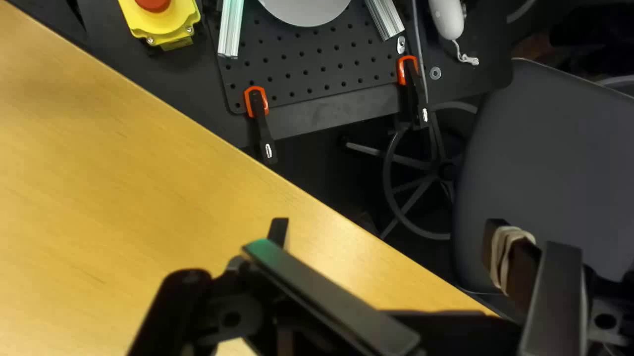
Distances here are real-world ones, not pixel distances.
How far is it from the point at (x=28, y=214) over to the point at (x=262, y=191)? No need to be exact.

about 24 cm

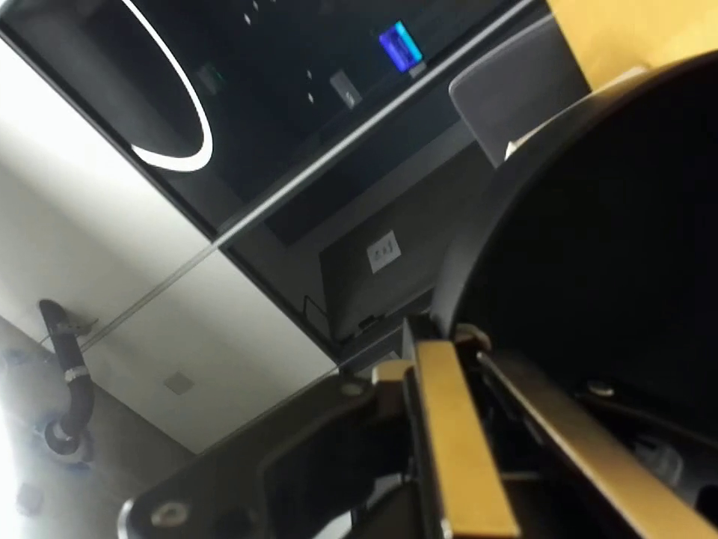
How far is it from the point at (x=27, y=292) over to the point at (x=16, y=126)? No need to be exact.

about 96 cm

